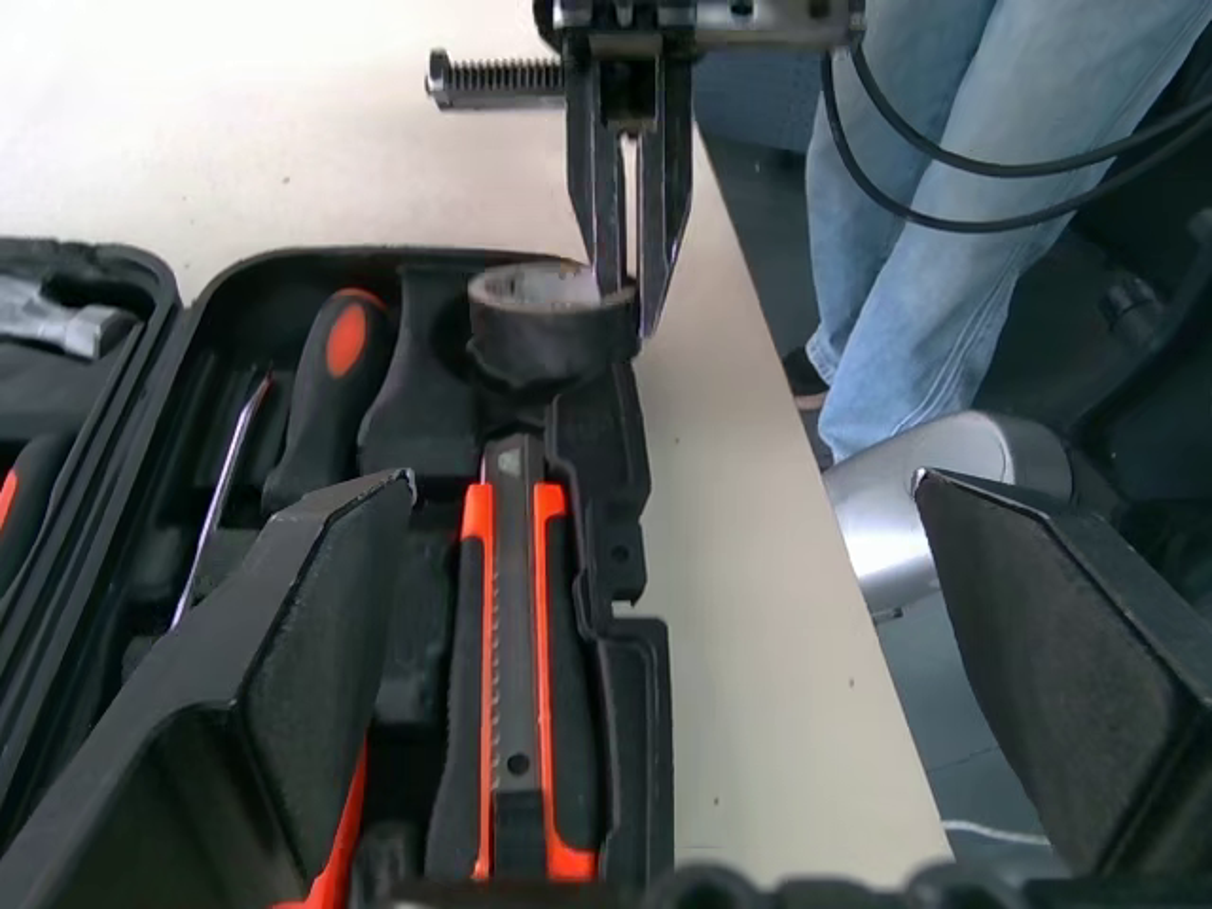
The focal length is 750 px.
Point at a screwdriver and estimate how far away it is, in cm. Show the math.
Pixel: (347, 351)
Edges: (293, 393), (361, 416)
Apparent size = sqrt((361 - 293)**2 + (416 - 393)**2) = 72 px
Actual size ~ 2.2 cm
Depth = focal length * actual size / apparent size = 750 * 2.2 / 72 = 22.9 cm
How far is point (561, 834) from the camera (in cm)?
16.0
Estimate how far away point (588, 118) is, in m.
0.218
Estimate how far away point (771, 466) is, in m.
0.253
